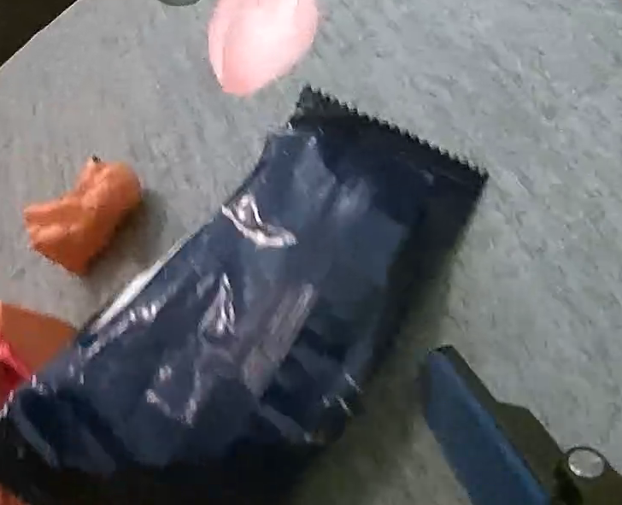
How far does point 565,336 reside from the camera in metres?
0.117

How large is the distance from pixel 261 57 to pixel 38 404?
13.6cm

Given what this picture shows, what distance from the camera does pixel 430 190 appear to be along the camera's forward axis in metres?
0.129

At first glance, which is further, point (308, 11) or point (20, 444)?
point (308, 11)

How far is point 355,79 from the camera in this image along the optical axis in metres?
0.161

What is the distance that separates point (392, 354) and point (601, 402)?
5.5cm

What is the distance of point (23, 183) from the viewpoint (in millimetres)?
208

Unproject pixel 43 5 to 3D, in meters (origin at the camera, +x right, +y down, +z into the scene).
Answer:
(-0.255, -0.242, 0.424)

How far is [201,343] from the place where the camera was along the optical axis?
0.113 meters

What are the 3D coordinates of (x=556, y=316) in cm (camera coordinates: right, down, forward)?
(6.1, 1.6, 11.9)

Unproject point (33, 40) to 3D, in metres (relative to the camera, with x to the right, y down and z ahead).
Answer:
(-0.154, -0.120, 0.249)

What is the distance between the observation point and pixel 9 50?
47.1 cm

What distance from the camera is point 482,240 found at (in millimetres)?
132

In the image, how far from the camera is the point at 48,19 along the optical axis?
440mm

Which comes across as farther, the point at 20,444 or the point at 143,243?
the point at 143,243

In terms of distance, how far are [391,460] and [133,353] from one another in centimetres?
6.7

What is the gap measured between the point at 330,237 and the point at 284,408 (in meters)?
0.039

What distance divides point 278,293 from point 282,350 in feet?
0.042

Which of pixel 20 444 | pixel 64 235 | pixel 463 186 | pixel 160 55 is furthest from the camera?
pixel 160 55

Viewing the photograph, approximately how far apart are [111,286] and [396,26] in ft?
0.429

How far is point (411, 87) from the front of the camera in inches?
6.04

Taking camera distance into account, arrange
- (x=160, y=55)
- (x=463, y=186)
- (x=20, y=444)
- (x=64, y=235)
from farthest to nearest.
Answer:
(x=160, y=55) → (x=64, y=235) → (x=463, y=186) → (x=20, y=444)

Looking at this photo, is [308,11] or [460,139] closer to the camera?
[460,139]
